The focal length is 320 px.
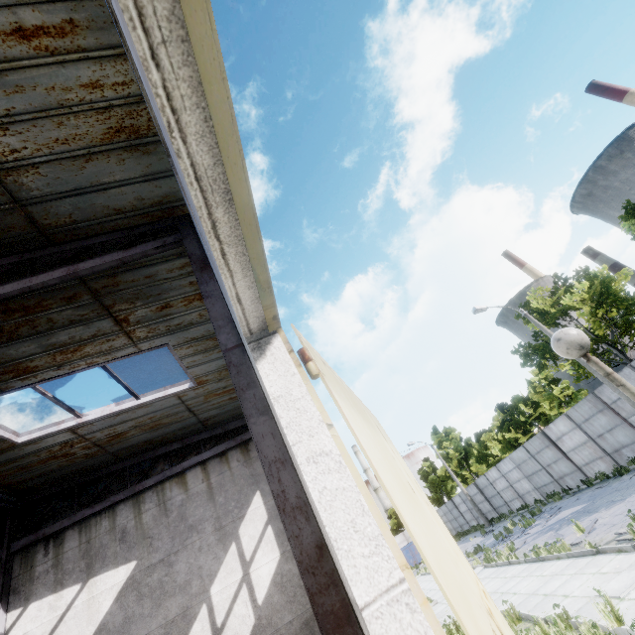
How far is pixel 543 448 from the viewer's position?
2277 cm

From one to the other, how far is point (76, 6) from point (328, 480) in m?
5.17

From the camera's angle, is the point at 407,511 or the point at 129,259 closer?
the point at 407,511

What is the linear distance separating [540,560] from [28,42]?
18403 millimetres

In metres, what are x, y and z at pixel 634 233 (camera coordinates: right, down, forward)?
(15.44, -4.08, 15.46)

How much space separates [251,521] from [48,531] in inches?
231

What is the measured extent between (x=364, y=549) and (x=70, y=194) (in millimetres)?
5655

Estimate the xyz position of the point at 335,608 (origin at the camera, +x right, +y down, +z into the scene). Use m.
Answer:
(0.12, 1.94, 2.12)

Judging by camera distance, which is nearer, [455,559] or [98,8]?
[455,559]

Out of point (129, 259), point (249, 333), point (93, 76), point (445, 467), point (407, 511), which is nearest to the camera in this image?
point (407, 511)

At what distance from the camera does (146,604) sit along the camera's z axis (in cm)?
817

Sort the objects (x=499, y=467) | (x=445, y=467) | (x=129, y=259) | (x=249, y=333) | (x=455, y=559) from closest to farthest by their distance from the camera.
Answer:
(x=249, y=333) → (x=455, y=559) → (x=129, y=259) → (x=499, y=467) → (x=445, y=467)

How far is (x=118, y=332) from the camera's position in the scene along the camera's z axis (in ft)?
21.7

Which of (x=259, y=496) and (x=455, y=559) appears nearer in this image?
(x=455, y=559)

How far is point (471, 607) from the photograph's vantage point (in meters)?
1.54

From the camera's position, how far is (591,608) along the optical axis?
22.1ft

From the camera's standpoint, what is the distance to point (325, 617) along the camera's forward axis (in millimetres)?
2094

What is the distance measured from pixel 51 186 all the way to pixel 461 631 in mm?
13852

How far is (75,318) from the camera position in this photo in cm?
603

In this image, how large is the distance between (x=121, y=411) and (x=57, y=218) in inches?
223

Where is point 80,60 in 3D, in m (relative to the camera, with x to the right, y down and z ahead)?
(-2.72, -2.96, 3.65)

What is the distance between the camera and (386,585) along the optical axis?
3.95 feet

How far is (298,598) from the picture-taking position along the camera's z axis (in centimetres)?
810
